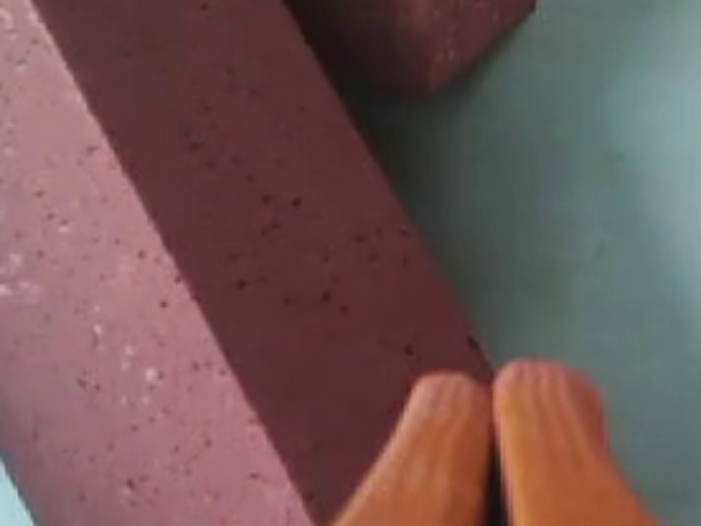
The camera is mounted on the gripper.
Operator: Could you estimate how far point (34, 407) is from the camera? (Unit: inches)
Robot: Around 10.8 inches
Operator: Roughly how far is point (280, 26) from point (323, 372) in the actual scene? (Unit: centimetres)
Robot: Around 6.9 centimetres
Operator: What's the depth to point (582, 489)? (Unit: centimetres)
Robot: Around 9.5 centimetres
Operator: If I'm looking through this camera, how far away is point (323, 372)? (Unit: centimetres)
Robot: Around 22.5 centimetres
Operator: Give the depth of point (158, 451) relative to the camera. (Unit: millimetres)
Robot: Around 244 millimetres
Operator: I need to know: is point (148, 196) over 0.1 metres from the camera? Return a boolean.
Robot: True
